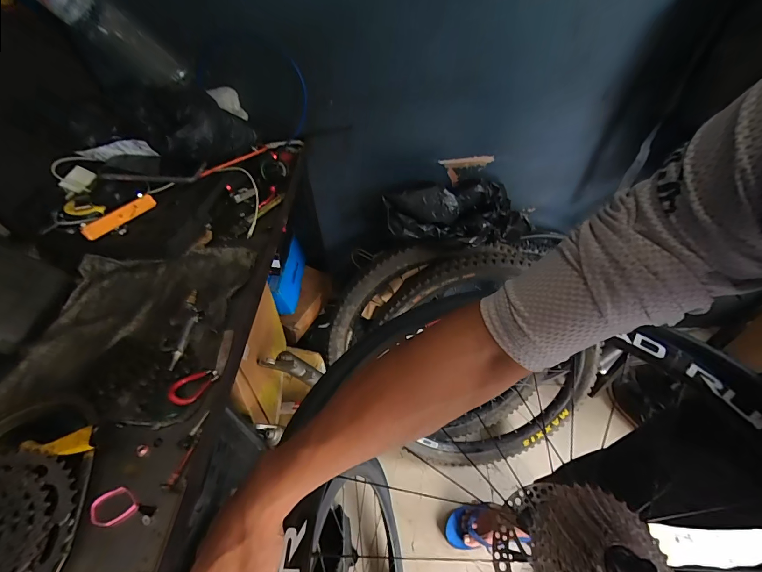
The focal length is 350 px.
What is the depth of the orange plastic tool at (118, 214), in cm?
55.9
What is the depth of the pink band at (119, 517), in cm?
33.4
